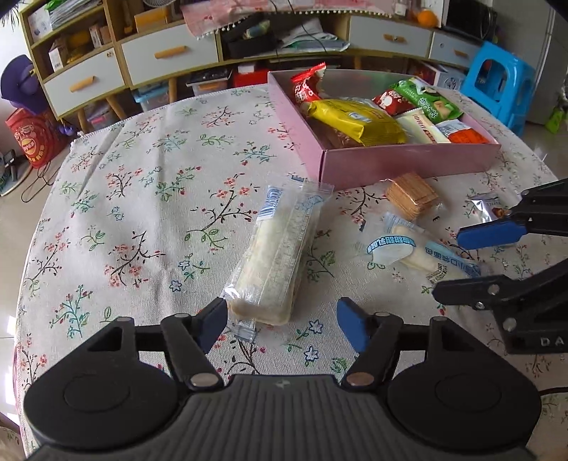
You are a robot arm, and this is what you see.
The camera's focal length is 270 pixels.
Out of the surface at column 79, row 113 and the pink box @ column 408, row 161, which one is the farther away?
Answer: the surface at column 79, row 113
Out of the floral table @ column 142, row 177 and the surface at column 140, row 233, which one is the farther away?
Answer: the floral table @ column 142, row 177
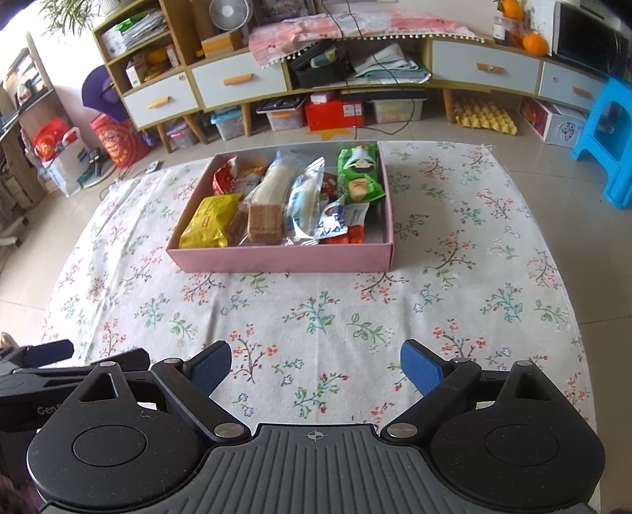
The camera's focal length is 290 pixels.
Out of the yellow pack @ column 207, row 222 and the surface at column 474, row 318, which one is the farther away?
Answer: the yellow pack @ column 207, row 222
